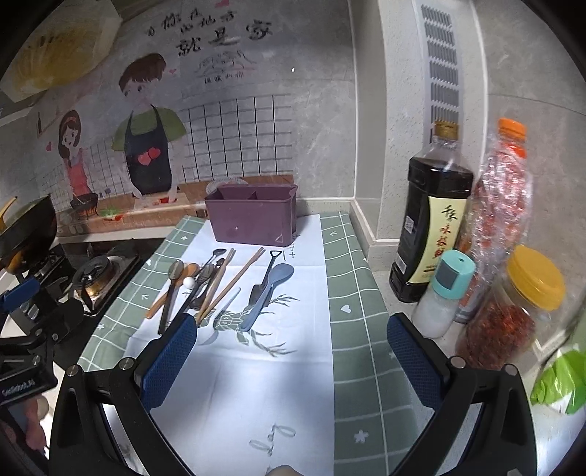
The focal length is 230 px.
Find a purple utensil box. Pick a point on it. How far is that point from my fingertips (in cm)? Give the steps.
Where the fingertips would meet: pixel (294, 310), depth ≈ 12.9 cm
Purple utensil box: pixel (257, 214), depth ≈ 43.2 cm
Forward = object depth - fingertip depth = 43.2 - 12.9 = 30.3 cm
Right of the fingertips ≈ -6.9 cm
Down from the fingertips ≈ -10.4 cm
Total distance = √(forward² + right² + down²) = √(30.3² + (-6.9)² + (-10.4)²) = 32.8 cm
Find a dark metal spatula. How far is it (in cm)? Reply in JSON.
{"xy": [257, 290], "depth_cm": 36.1}
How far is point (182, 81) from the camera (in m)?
0.378
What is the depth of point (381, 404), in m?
0.179
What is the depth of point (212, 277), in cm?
39.1
